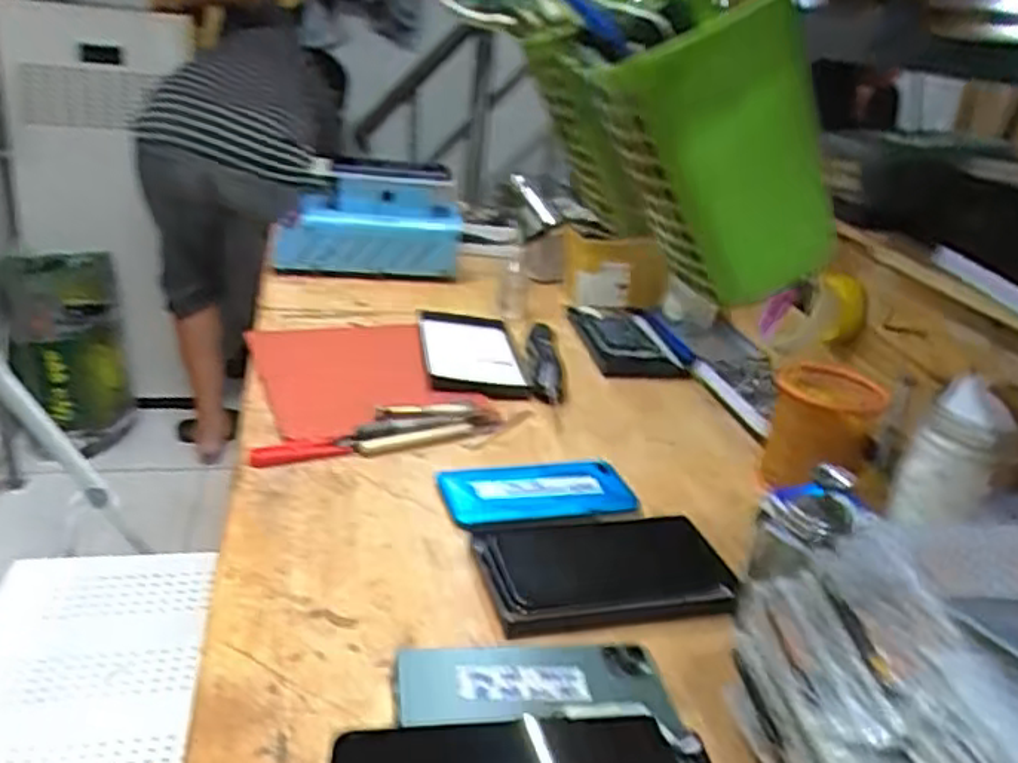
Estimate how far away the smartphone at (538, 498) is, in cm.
67.6
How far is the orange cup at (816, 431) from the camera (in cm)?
72.9
